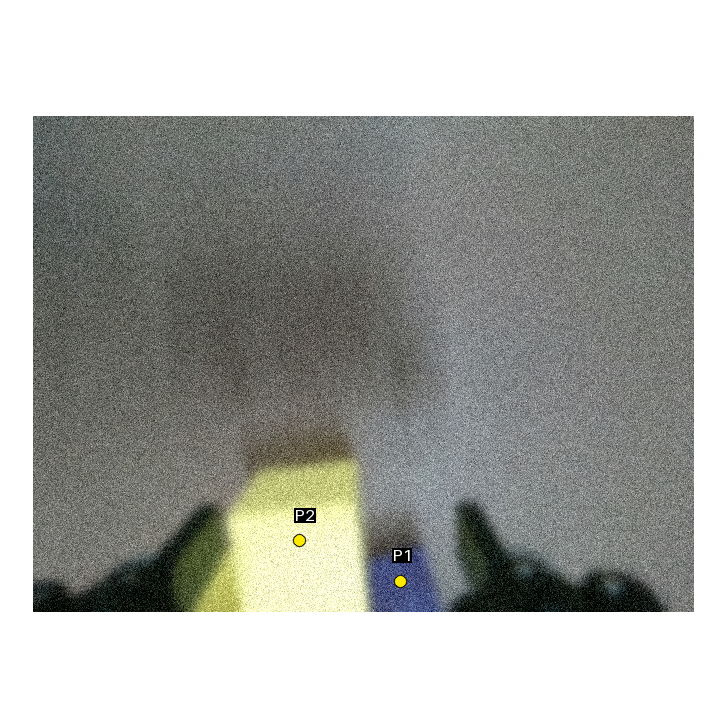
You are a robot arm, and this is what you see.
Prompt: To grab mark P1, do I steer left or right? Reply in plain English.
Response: My answer: right.

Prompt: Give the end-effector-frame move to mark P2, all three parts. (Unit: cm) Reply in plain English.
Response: That's 1.9 cm left, 2.3 cm down and 1.7 cm forward.

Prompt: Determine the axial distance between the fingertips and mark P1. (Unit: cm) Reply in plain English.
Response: Around 4.0 cm to go.

